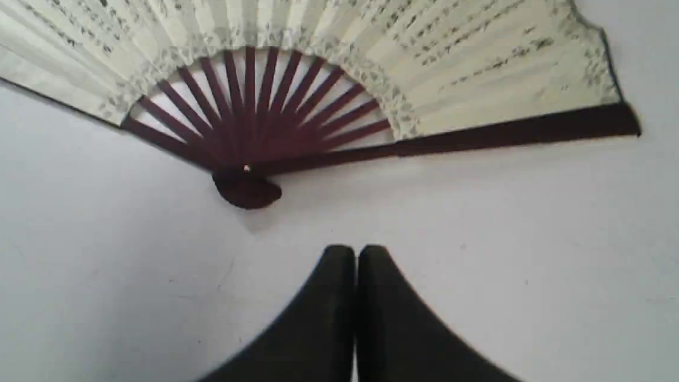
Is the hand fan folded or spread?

Spread open

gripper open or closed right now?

Closed, or very nearly

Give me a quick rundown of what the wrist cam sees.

A hand fan with cream, patterned paper and dark red ribs lies on a plain, pale surface, partly cut off by the top and left of the frame. The dark gripper fingers come in from the bottom center. The rest of the surface looks clear.

How far is the surface at (499, 146) away from the fan near (303, 40) in mm? Leave out the unit.

182

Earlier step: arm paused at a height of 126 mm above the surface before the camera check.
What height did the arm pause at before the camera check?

It paused at 126 mm above the surface.

